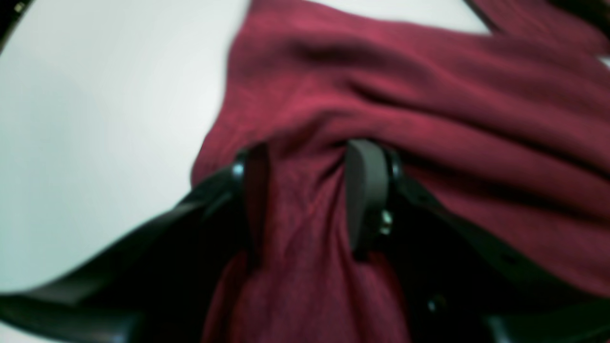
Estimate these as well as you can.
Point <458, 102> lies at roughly 0.124 meters from the camera.
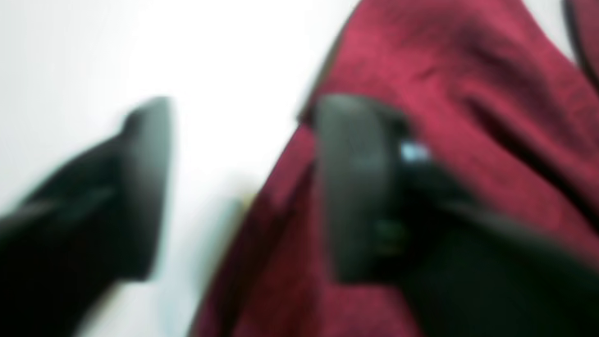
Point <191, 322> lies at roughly 0.142 meters from the camera.
